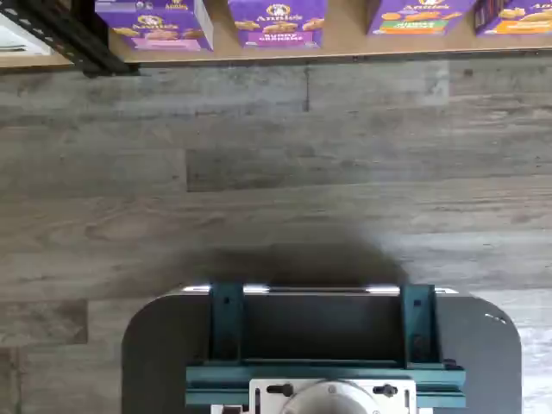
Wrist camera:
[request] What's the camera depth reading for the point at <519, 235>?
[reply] 0.975 metres
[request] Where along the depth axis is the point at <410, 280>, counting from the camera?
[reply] 0.979 metres
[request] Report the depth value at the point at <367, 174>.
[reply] 0.983 metres
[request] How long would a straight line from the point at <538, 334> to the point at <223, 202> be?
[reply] 0.637 metres
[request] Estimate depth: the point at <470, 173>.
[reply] 0.979 metres
